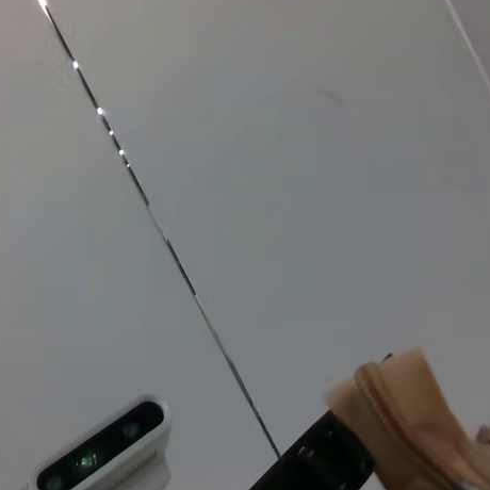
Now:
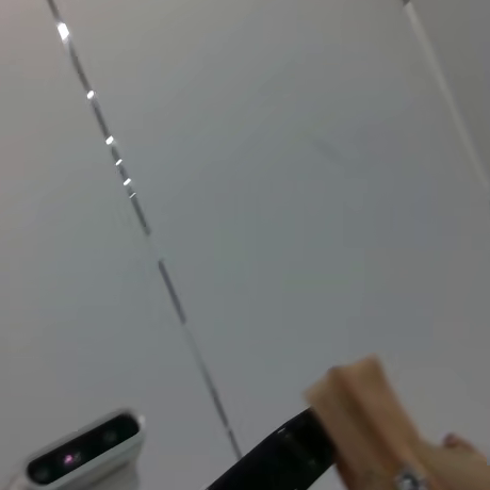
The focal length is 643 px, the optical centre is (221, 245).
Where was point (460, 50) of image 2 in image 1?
out of view
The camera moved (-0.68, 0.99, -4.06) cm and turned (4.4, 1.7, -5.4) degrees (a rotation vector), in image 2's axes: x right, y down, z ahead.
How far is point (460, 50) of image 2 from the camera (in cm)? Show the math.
Match in image 1: out of view, so can't triangulate
Estimated depth ≈ 76.5 cm
